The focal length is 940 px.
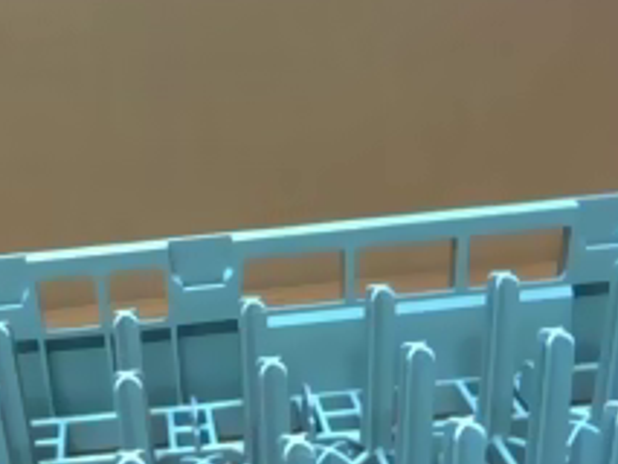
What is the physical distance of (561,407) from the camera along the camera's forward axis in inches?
14.99

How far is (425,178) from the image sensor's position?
0.639 metres

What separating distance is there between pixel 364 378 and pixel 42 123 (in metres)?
0.261

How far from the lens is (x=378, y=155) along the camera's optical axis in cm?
62.7

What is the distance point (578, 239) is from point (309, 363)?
135mm

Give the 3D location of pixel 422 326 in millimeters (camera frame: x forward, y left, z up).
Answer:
(451, -50, -45)

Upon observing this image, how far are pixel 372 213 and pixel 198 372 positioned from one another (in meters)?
0.225

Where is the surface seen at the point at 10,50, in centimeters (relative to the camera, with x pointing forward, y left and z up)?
(55.5, 17.9, 10.9)

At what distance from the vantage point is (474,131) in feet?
2.082

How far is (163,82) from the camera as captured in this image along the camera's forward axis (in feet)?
1.907

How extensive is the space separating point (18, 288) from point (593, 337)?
0.272m

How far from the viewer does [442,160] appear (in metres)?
0.637

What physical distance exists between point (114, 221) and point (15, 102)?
0.322 ft

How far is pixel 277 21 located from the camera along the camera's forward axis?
1.916 feet

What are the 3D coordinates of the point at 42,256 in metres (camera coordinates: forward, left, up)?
(0.421, 0.123, -0.011)

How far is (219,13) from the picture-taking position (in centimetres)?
57.5

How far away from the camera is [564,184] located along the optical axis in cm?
66.0
